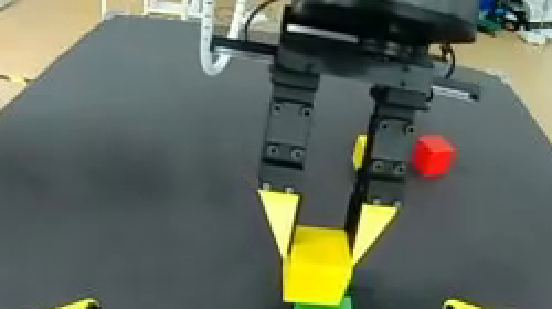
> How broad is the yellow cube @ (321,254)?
3.5 centimetres
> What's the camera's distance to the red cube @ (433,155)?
45.5 centimetres
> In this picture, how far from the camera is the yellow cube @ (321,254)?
23.5 centimetres
